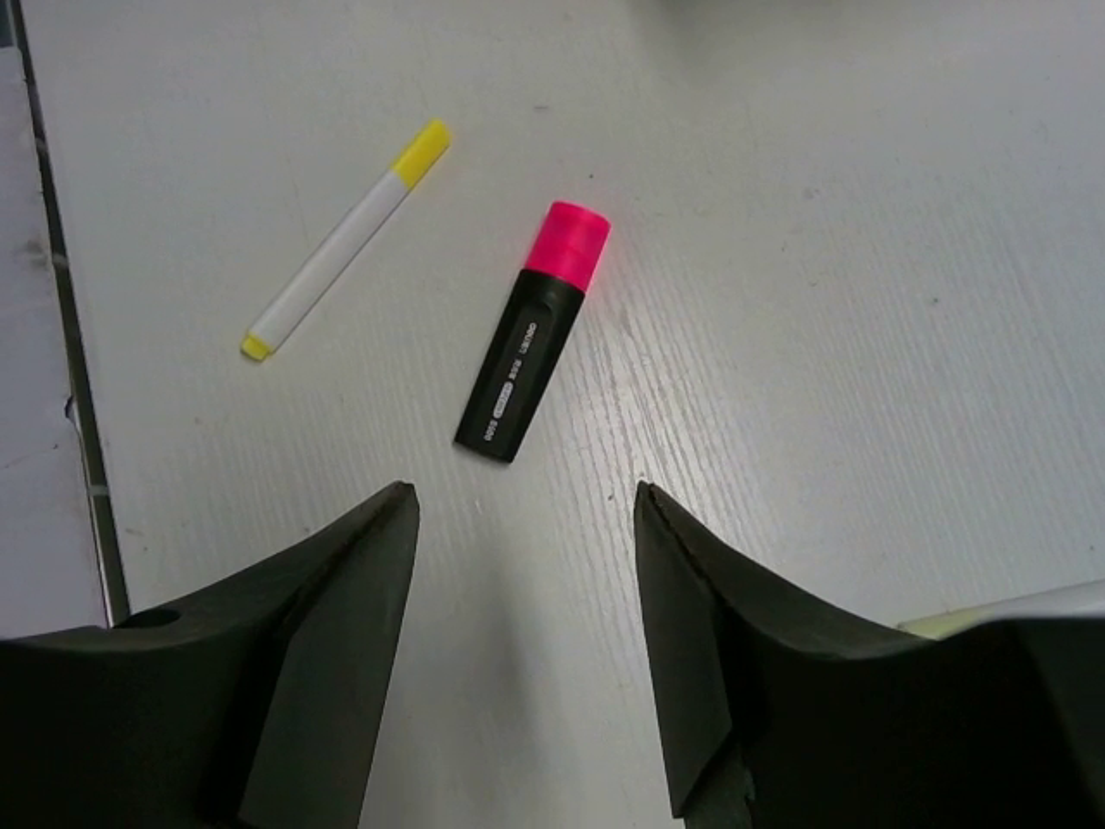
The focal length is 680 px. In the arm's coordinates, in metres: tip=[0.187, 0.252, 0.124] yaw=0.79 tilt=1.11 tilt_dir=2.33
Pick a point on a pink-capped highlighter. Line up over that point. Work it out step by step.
Pink-capped highlighter: at (549, 289)
Where the gripper would land: (516, 531)
Gap right in the picture: about 0.011 m
Gap up in the picture: about 0.091 m
Picture right, in the arm's axes = (cos(yaw), sin(yaw)) = (cos(0.79), sin(0.79)) = (0.704, 0.710)
Picture up, in the arm's axes = (-sin(yaw), cos(yaw)) = (-0.710, 0.704)
Move = gap right * picture right + gap up * picture up = 0.011 * (0.704, 0.710) + 0.091 * (-0.710, 0.704) = (-0.057, 0.072) m
Goal = tip + move = (0.187, 0.252) + (-0.057, 0.072) = (0.130, 0.324) m
Distance to move = sqrt((-0.057)^2 + 0.072^2) = 0.092 m
Lined up before moving (within 0.02 m)? 0.092 >= 0.02, so no
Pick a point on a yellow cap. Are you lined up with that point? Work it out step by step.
Yellow cap: at (411, 164)
Where the gripper would land: (516, 531)
Gap right in the picture: about -0.046 m
Gap up in the picture: about 0.147 m
Picture right, in the arm's axes = (cos(yaw), sin(yaw)) = (cos(0.79), sin(0.79)) = (0.704, 0.710)
Picture up, in the arm's axes = (-sin(yaw), cos(yaw)) = (-0.710, 0.704)
Move = gap right * picture right + gap up * picture up = -0.046 * (0.704, 0.710) + 0.147 * (-0.710, 0.704) = (-0.137, 0.071) m
Goal = tip + move = (0.187, 0.252) + (-0.137, 0.071) = (0.050, 0.323) m
Distance to move = sqrt((-0.137)^2 + 0.071^2) = 0.154 m
Lined up (within 0.02 m)? 0.154 >= 0.02, so no
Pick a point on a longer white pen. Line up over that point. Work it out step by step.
Longer white pen: at (332, 258)
Where the gripper would land: (516, 531)
Gap right in the picture: about -0.075 m
Gap up in the picture: about 0.106 m
Picture right, in the arm's axes = (cos(yaw), sin(yaw)) = (cos(0.79), sin(0.79)) = (0.704, 0.710)
Picture up, in the arm's axes = (-sin(yaw), cos(yaw)) = (-0.710, 0.704)
Move = gap right * picture right + gap up * picture up = -0.075 * (0.704, 0.710) + 0.106 * (-0.710, 0.704) = (-0.128, 0.021) m
Goal = tip + move = (0.187, 0.252) + (-0.128, 0.021) = (0.059, 0.273) m
Distance to move = sqrt((-0.128)^2 + 0.021^2) = 0.130 m
Lined up before moving (within 0.02 m)? 0.130 >= 0.02, so no
